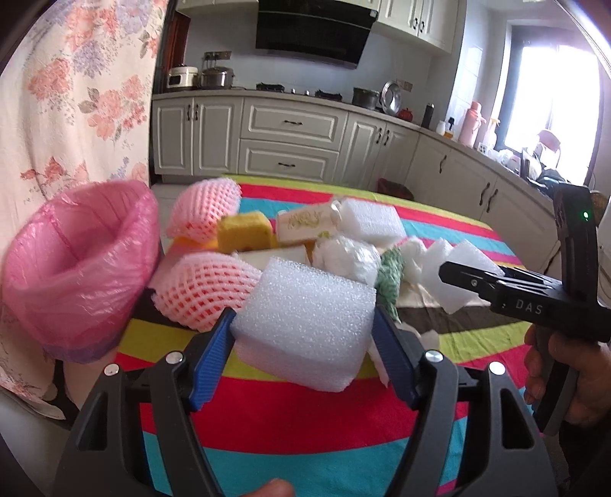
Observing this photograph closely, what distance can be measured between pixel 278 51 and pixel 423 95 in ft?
4.639

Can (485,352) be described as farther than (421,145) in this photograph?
No

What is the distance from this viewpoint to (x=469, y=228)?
0.524 m

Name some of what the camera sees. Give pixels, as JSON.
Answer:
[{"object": "bright window", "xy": [550, 95]}]

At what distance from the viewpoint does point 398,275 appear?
0.880 ft

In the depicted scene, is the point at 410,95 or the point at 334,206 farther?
the point at 410,95

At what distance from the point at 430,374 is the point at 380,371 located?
137 millimetres

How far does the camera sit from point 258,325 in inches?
4.04

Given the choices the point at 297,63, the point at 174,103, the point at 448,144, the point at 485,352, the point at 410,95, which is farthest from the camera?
the point at 410,95

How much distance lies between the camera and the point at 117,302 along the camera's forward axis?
0.588 feet

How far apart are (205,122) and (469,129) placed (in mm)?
1961

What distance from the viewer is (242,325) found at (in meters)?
0.102

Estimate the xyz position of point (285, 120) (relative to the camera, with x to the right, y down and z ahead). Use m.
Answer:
(-0.129, -0.920, 1.469)

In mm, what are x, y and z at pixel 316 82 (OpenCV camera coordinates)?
(114, -1488, 1691)

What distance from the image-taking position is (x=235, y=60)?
1526mm

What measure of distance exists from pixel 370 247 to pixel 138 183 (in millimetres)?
317

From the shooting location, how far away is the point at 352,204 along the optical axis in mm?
283

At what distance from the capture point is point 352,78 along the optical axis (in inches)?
65.14
